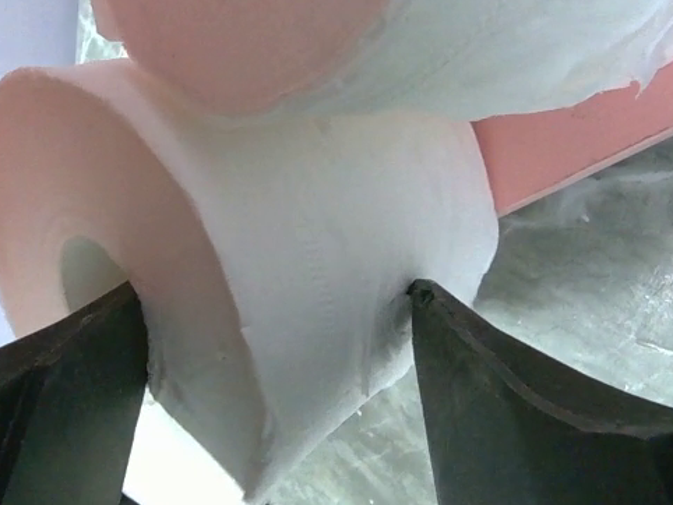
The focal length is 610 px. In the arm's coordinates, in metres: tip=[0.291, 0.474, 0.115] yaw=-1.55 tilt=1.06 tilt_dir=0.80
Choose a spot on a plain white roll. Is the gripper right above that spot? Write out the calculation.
Plain white roll: at (271, 228)
Where the gripper would land: (510, 230)
Gap right in the image ≈ 0.027 m (as if seen from straight overhead; perspective puts the point's pixel left of the landing spot)
Gap up in the image ≈ 0.023 m
Image right, in the arm's axes = (cos(yaw), sin(yaw)) = (cos(-1.55), sin(-1.55)) = (0.021, -1.000)
Image up, in the arm's axes = (-sin(yaw), cos(yaw)) = (1.000, 0.021)
Move = gap right · image right + gap up · image up = 0.027 · (0.021, -1.000) + 0.023 · (1.000, 0.021) = (0.024, -0.027) m
Goal = tip + move = (0.291, 0.474) + (0.024, -0.027) = (0.315, 0.447) m
Length of the move = √(0.024² + (-0.027)²) = 0.036 m
Lined up (within 0.02 m)? 0.036 ≥ 0.02, so no
